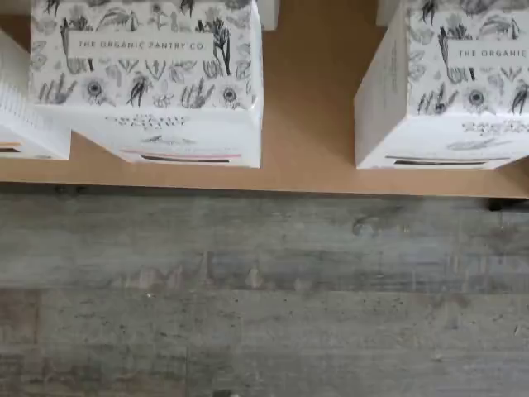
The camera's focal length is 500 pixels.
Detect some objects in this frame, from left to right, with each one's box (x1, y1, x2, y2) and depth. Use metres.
1. white patterned box: [0, 31, 71, 160]; 0.363 m
2. white patterned box: [31, 0, 264, 167]; 0.263 m
3. white patterned box: [355, 0, 529, 169]; 0.262 m

